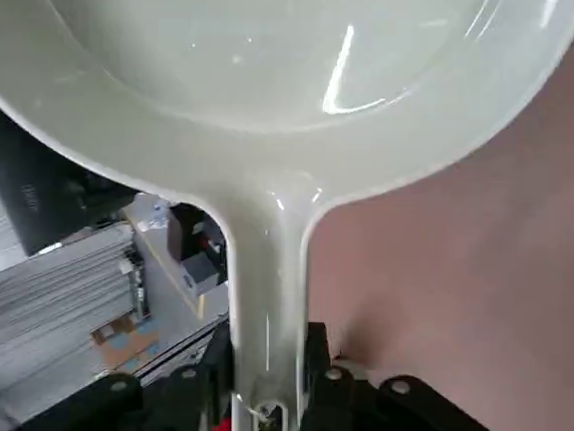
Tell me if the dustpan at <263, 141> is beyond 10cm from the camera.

yes

